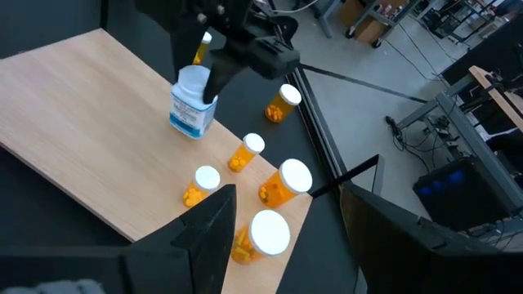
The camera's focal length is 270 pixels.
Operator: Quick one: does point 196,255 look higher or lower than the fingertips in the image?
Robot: lower
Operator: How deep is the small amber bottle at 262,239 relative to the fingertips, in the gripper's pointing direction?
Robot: 0.11 m
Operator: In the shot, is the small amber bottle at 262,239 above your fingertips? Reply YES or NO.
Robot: NO
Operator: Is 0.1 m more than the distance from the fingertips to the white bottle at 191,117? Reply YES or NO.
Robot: NO
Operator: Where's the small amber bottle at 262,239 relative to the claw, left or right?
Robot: left
